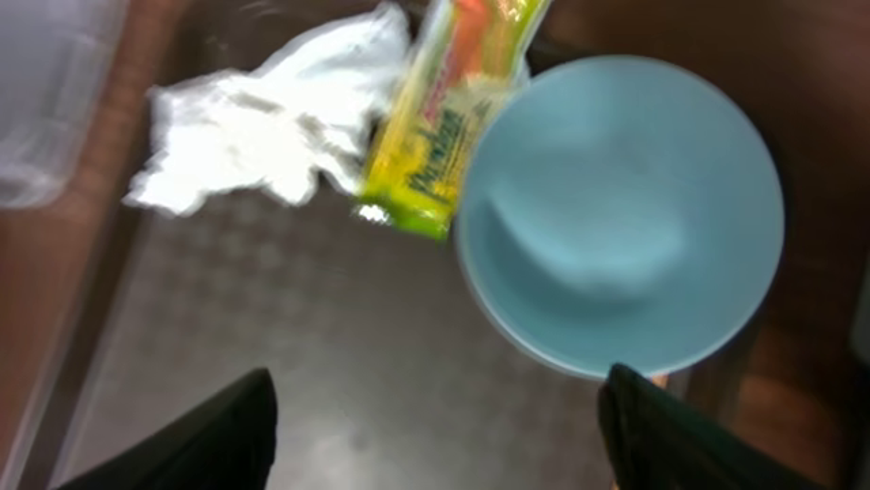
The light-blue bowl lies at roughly twenty-one centimetres from the camera.
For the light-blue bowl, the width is twelve centimetres.
